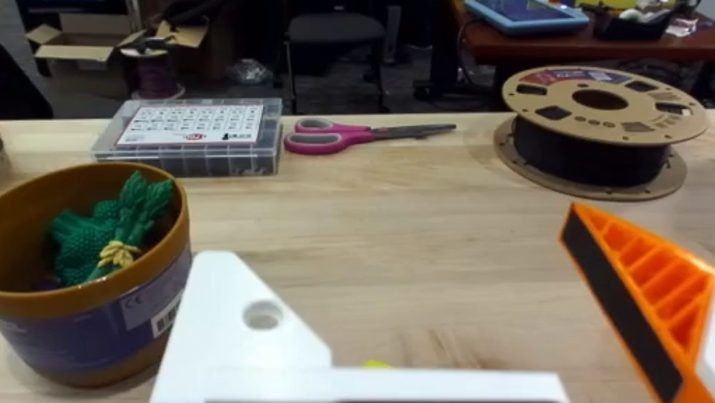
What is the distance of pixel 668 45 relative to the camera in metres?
1.242

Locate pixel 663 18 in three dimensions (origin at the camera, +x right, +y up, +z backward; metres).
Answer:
(0.722, 0.432, -1.238)

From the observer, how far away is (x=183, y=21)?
3.000m

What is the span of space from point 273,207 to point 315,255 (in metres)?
0.083

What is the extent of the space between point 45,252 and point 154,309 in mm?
109

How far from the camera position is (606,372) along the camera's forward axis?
353mm

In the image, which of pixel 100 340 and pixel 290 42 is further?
pixel 290 42

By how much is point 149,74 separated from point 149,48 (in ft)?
0.482

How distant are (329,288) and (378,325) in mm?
52

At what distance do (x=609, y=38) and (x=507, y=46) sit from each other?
25.6 centimetres

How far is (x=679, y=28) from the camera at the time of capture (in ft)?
4.395

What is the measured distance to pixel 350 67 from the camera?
10.812ft

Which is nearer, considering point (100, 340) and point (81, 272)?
point (100, 340)

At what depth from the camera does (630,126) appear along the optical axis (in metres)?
0.507

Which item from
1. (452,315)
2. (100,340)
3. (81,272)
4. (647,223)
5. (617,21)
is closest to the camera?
(100,340)

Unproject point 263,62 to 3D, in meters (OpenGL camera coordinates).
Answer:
(-0.616, 0.913, -3.287)

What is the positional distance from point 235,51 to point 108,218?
3.084 meters

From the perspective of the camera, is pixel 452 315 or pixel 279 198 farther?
pixel 279 198

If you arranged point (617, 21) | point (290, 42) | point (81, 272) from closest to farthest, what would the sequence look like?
point (81, 272), point (617, 21), point (290, 42)

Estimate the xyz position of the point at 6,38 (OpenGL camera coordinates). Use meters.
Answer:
(-2.580, 1.197, -3.568)

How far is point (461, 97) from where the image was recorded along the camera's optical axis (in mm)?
2892

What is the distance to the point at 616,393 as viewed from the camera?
341 millimetres

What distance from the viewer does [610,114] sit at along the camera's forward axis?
0.530 meters
